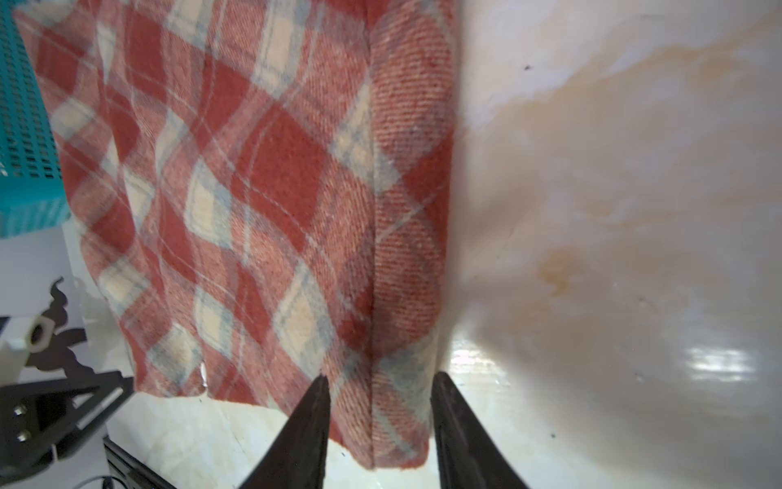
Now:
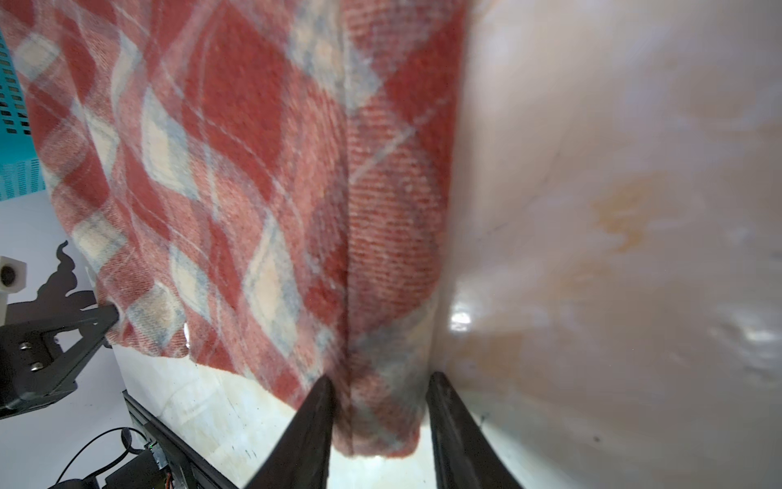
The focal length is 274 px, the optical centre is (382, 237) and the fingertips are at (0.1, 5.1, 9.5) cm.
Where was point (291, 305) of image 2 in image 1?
[325, 336]
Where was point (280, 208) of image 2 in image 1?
[313, 257]
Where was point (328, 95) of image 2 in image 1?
[361, 182]
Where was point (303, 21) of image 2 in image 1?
[344, 132]
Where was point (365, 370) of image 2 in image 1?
[385, 387]
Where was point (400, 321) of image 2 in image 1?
[413, 345]
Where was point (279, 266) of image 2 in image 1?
[313, 304]
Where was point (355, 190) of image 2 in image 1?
[380, 247]
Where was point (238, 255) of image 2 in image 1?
[267, 296]
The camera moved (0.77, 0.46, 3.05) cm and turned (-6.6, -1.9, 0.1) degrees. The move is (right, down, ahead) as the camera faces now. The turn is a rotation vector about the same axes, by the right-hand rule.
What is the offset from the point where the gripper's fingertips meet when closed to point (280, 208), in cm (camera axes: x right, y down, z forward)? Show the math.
In image 1: (313, 257)
Lens distortion: small
Corrected for the turn = (313, 257) rotated by (6.6, 1.9, -0.1) degrees = (323, 225)
Disparity in x = 323 − 280 = 43 px
Pixels from centre = 323 − 382 = -59 px
Depth = (focal length × move right − pixels from centre × move ahead) ÷ disparity = (274 × 0.77 − (-59) × 3.05) ÷ 43 = (210.98 − (-179.95)) ÷ 43 = 390.93 ÷ 43 = 9.1 cm
Right of the camera = (x − centre x) × depth ÷ focal length = (280 − 382) × 9.1 ÷ 274 = -3.4 cm
Down from the camera = (y − centre y) × depth ÷ focal length = (208 − 237) × 9.1 ÷ 274 = -1.0 cm
From the fingertips = (right, down, depth) − fingertips = (-3.4, -1.0, 9.1) − (0.1, 5.1, 9.5) = (-3.5, -6.1, -0.4) cm
Between the fingers? no
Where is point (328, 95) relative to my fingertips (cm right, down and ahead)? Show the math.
In image 1: (361, 182)
Lens distortion: small, but non-square pixels can throw off triangulation
Depth by eye ≈ 7.6 cm
Right of the camera ≈ -1.5 cm
Down from the camera ≈ -3.7 cm
From the fingertips = (right, down, depth) − fingertips = (-1.5, -3.7, 7.6) − (0.1, 5.1, 9.5) = (-1.6, -8.8, -1.9) cm
Between the fingers? no
